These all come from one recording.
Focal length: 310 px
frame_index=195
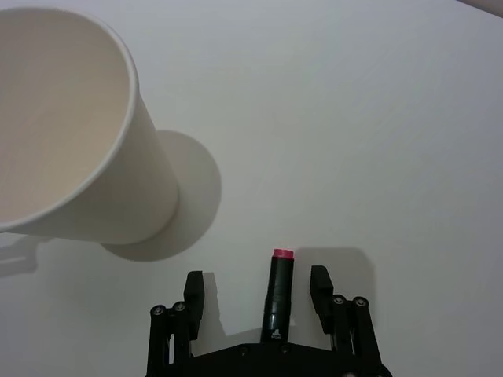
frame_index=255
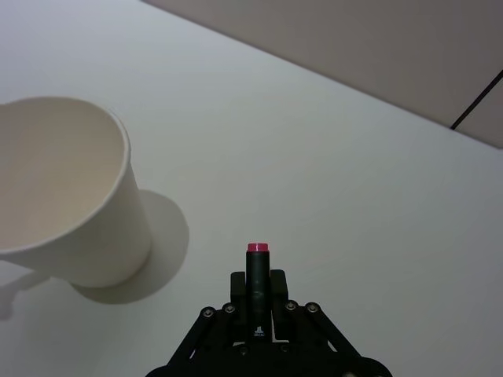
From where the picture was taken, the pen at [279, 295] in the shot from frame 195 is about eighteen centimetres away.
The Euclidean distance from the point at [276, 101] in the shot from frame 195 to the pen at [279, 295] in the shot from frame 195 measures fourteen centimetres.
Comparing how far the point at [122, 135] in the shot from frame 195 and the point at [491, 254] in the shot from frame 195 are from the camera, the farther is the point at [491, 254] in the shot from frame 195.
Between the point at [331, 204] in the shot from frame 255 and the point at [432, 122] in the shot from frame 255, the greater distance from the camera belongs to the point at [432, 122] in the shot from frame 255.
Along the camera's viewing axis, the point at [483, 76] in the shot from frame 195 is twenty-four centimetres out.
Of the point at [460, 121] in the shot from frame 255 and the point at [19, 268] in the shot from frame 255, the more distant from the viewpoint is the point at [460, 121] in the shot from frame 255.
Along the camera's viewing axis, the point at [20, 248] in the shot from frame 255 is twelve centimetres out.
